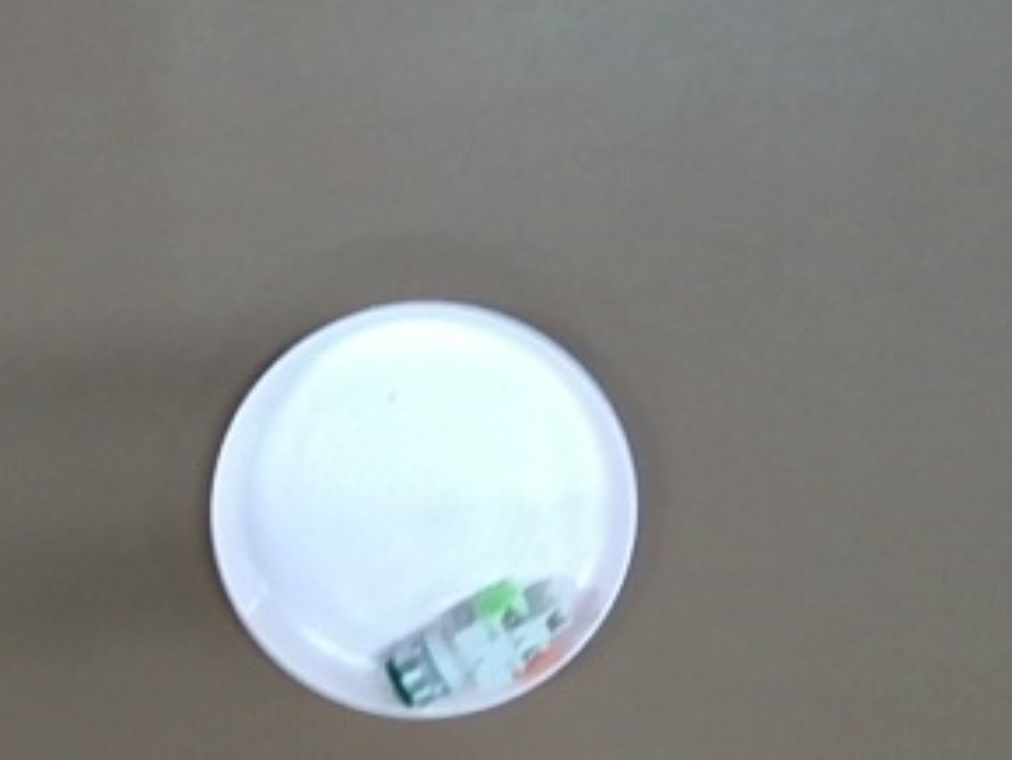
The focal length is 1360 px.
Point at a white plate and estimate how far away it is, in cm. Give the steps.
Location: (421, 457)
Edge pixels: (211, 509), (635, 509)
Span in the image = 635 − 211 = 424 px
Physical span ≈ 18.6 cm
Depth = focal length × physical span ÷ span in the image = 1360 × 18.6 ÷ 424 = 59.7 cm
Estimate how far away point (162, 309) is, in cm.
59.6
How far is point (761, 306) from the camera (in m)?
0.590
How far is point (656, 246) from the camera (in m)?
0.587
